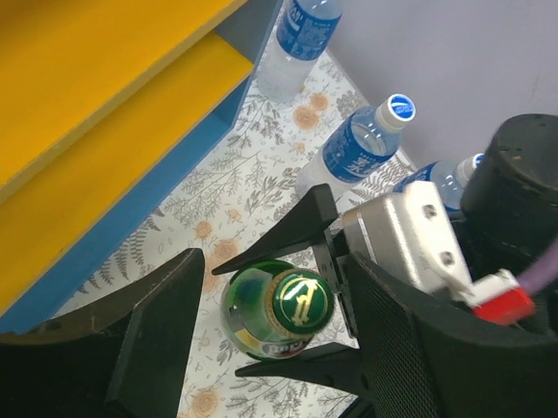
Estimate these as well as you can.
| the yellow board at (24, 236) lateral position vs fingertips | 18.9 cm left |
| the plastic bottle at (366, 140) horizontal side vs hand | right |
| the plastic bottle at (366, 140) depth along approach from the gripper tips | 21.7 cm |
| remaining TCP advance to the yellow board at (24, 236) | 8.4 cm |
